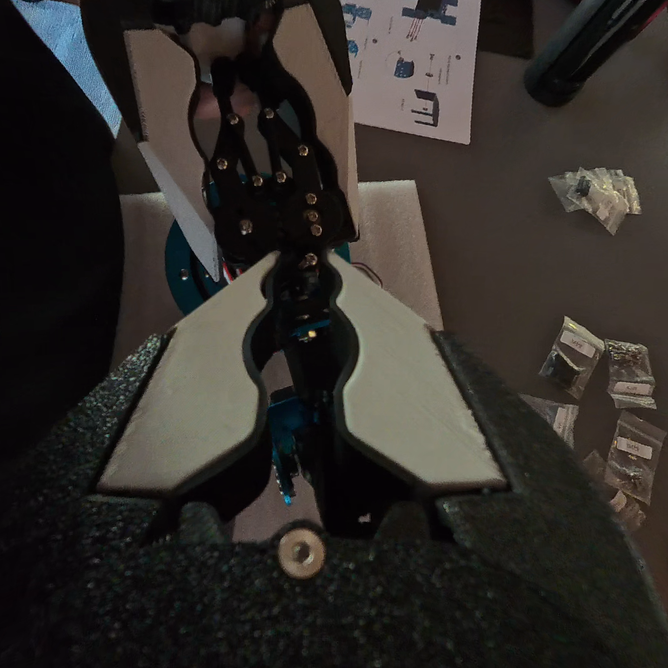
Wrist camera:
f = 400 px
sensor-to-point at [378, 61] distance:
39.1cm.
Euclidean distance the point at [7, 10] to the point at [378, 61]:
32.3cm.
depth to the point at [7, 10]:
17.5cm.
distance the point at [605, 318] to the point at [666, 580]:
20.7cm.
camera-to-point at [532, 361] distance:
36.5cm.
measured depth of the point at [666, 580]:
35.4cm.
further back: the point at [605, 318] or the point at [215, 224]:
The point at [605, 318].
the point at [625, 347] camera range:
38.0cm.
